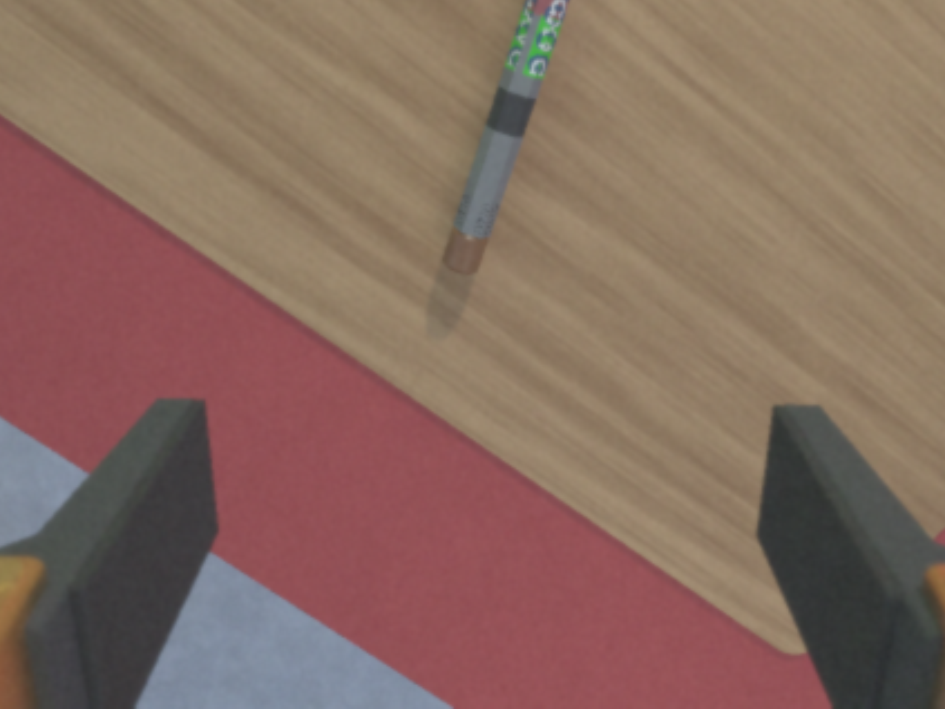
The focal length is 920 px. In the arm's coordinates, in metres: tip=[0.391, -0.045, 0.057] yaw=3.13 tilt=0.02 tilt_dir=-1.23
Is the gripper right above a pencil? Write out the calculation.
Pencil: at (523, 72)
Going straight down, the gripper lands at: (496, 220)
Offset right in the picture ≈ 0.007 m
Offset up in the picture ≈ 0.041 m
Picture right, in the arm's axes = (cos(yaw), sin(yaw)) = (cos(3.13), sin(3.13)) = (-1.000, 0.012)
Picture up, in the arm's axes = (-sin(yaw), cos(yaw)) = (-0.012, -1.000)
Move = offset right × picture right + offset up × picture up = 0.007 × (-1.000, 0.012) + 0.041 × (-0.012, -1.000) = (-0.007, -0.041) m
Goal = tip + move = (0.391, -0.045) + (-0.007, -0.041) = (0.384, -0.086) m
Length of the move = √((-0.007)² + (-0.041)²) = 0.042 m
Lined up (within 0.02 m)? 0.042 ≥ 0.02, so no
